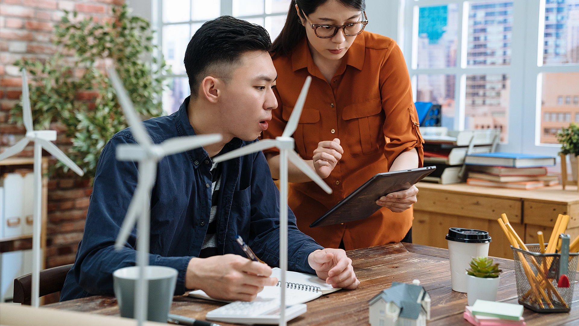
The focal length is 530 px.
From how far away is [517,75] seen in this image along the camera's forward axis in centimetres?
292

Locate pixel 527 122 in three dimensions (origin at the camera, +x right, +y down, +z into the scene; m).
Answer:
(1.31, -0.22, 2.91)

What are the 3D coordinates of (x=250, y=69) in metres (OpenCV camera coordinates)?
(-0.10, -0.25, 1.40)

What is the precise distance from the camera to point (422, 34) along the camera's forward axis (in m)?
3.24

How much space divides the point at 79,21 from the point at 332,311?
3.20 m

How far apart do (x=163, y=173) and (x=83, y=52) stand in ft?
8.67

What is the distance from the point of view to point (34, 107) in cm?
347

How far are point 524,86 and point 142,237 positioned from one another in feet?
9.19

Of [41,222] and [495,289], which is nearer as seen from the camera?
[495,289]

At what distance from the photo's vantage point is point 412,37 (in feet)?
10.7

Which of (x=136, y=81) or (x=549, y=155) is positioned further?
(x=136, y=81)

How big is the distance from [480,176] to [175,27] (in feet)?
8.43

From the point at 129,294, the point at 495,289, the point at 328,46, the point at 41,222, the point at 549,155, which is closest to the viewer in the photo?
the point at 129,294

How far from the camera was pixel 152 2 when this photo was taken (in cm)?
410

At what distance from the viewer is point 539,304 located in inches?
41.2

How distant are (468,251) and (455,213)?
148cm

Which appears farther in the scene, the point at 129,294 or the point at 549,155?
the point at 549,155

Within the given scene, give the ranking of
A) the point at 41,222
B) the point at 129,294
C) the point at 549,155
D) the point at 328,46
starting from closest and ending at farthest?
the point at 129,294 < the point at 328,46 < the point at 549,155 < the point at 41,222

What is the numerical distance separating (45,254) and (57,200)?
380mm

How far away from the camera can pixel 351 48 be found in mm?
1771

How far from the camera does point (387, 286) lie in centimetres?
121

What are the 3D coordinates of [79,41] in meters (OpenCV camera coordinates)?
(-1.42, -0.82, 3.57)

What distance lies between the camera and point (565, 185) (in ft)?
8.49
